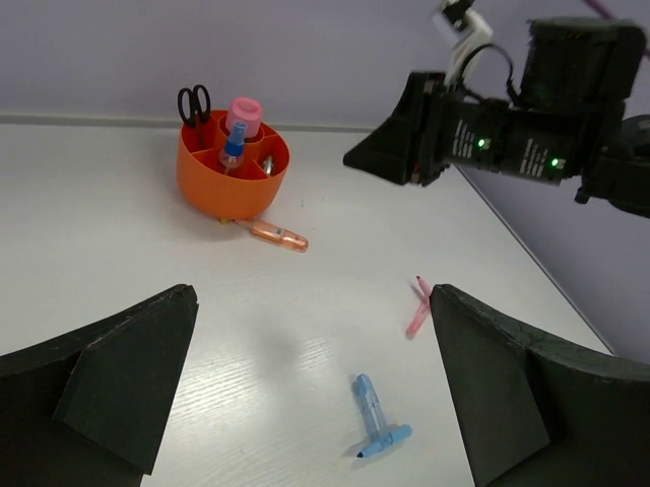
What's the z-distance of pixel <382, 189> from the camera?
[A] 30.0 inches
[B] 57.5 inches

[A] 30.0 inches

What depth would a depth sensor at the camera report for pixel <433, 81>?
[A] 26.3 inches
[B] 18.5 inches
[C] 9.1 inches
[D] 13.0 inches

[D] 13.0 inches

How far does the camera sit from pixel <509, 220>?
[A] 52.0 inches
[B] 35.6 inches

[B] 35.6 inches

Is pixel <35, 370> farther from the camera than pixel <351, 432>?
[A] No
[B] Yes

[A] No

